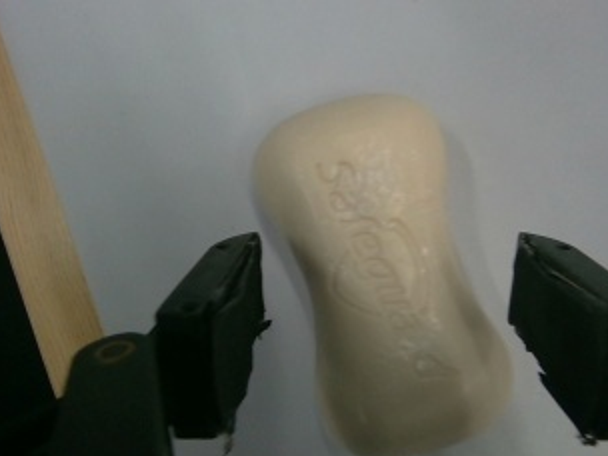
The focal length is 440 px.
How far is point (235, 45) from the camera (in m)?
0.138
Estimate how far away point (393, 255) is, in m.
0.104
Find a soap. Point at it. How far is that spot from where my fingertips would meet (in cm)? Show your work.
Where the fingertips would meet: at (385, 265), depth ≈ 11.2 cm
Soap: at (351, 163), depth ≈ 10.4 cm
Ahead = object depth - fingertip depth = 10.4 - 11.2 = -0.8 cm
Right of the fingertips ≈ -0.9 cm
Down from the fingertips ≈ -2.5 cm
Distance = √(ahead² + right² + down²) = √((-0.8)² + (-0.9)² + (-2.5)²) = 2.8 cm
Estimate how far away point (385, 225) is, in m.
0.104
